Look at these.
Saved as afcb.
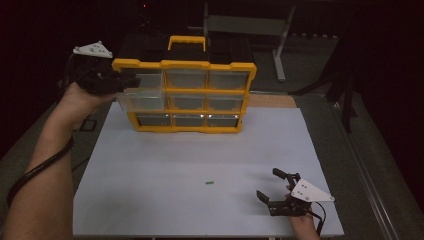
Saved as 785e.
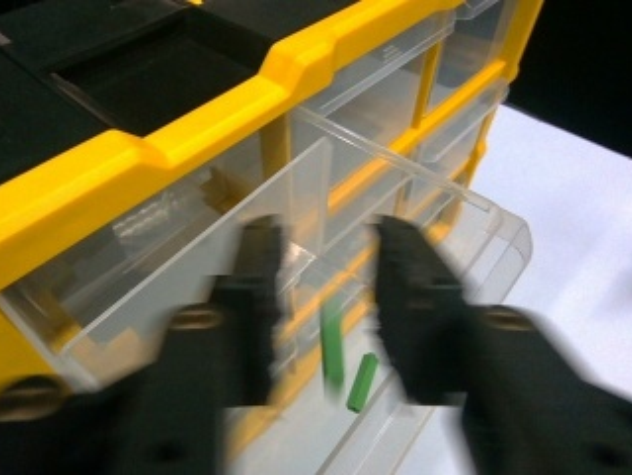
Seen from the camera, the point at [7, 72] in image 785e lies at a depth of 5.9in.
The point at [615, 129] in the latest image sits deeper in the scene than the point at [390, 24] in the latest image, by 39.2in.
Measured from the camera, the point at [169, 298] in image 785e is 4.9in away.
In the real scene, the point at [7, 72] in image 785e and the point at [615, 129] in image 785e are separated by 54.8in, point to point.
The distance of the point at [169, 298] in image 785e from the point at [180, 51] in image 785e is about 4.3in.
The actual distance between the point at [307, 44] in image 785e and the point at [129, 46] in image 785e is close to 3.0in.
